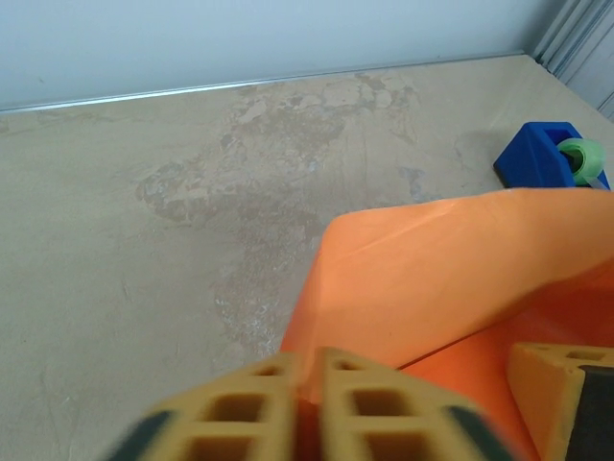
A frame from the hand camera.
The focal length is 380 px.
Question: Tell me whether the green roll is left or right of the end effector.
Answer: Going by the photo, right.

Question: How far does the TCP still need to travel forward to reach the level of the green roll?
Answer: That'd be 11.4 inches.

